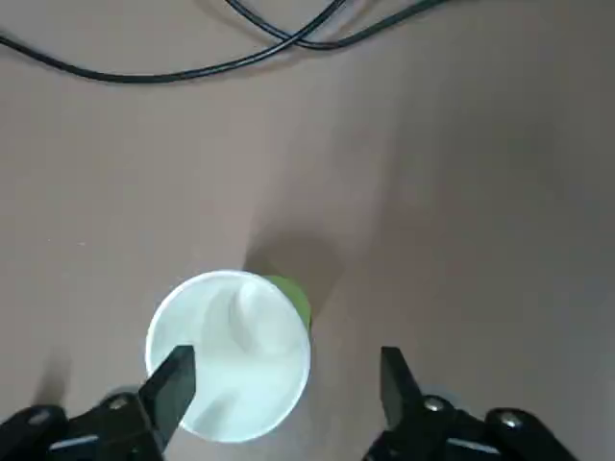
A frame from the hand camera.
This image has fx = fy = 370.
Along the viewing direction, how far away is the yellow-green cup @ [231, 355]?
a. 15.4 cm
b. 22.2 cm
b. 22.2 cm
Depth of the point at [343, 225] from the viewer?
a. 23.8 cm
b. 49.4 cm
a. 23.8 cm
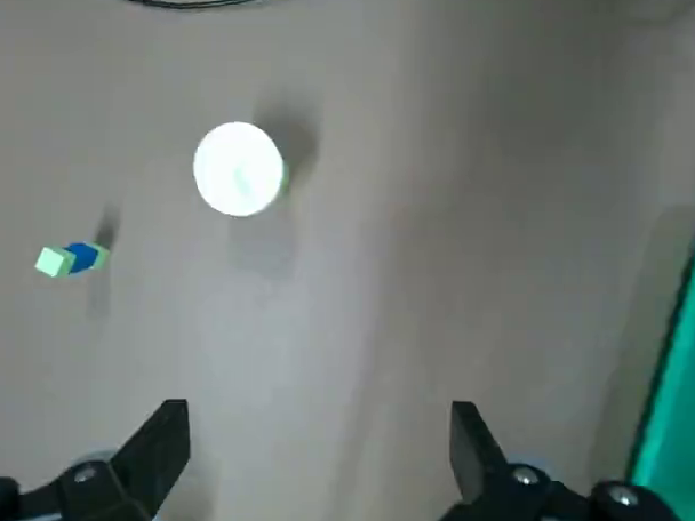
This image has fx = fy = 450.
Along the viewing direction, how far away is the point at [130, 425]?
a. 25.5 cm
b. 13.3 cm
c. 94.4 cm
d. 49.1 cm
d. 49.1 cm
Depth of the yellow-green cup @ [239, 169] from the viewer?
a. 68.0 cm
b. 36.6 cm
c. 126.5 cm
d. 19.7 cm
b. 36.6 cm
